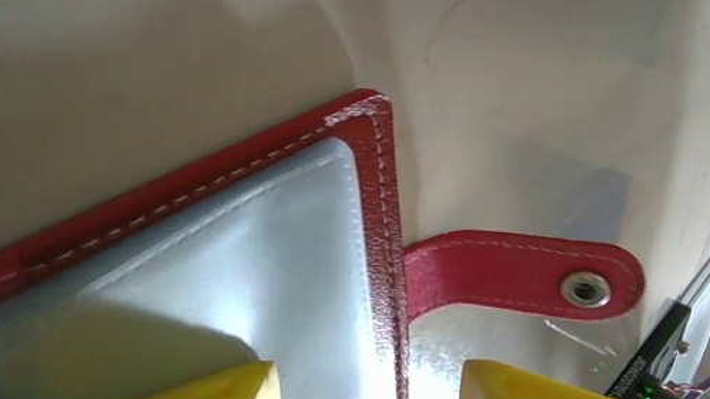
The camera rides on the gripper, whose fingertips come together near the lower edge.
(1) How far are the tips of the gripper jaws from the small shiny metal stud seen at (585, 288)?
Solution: Approximately 5.4 centimeters.
